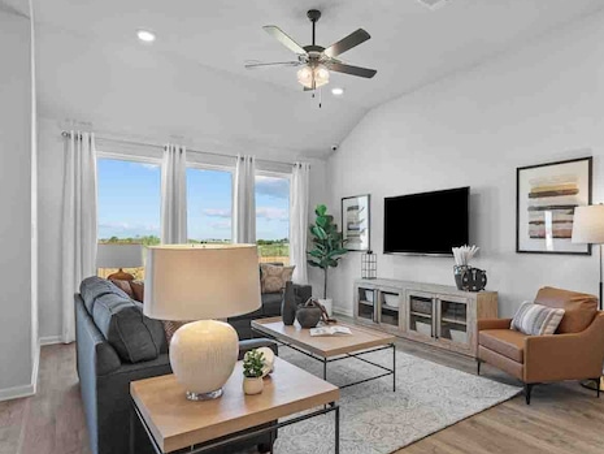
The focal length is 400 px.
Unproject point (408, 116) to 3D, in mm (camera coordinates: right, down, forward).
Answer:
(1511, -1546, 5617)

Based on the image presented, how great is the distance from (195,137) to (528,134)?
438 cm

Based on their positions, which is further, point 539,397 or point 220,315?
point 539,397

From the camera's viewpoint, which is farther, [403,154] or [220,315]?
[403,154]

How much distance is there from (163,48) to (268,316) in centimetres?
323

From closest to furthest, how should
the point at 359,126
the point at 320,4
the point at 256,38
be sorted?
the point at 320,4
the point at 256,38
the point at 359,126

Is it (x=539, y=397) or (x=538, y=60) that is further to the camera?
(x=538, y=60)

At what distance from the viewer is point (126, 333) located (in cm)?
204

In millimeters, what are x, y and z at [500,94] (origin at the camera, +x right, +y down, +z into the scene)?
(2243, -1486, 4425)

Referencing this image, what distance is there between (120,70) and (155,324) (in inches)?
149

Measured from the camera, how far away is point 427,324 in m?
4.64

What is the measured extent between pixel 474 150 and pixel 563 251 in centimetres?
158

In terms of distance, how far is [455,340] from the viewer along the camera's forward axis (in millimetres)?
4294

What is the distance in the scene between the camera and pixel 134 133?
5659 millimetres

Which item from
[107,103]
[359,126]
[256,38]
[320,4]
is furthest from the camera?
[359,126]

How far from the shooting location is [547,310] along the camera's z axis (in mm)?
3155

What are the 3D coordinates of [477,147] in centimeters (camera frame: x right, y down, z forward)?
(210, -94, 468)

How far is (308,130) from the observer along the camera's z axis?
6525 millimetres

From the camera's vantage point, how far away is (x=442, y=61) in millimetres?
4648

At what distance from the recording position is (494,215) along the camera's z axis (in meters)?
4.47

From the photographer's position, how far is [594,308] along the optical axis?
3071 millimetres

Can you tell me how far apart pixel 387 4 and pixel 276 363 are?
3.17 meters

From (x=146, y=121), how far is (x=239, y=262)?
4575mm
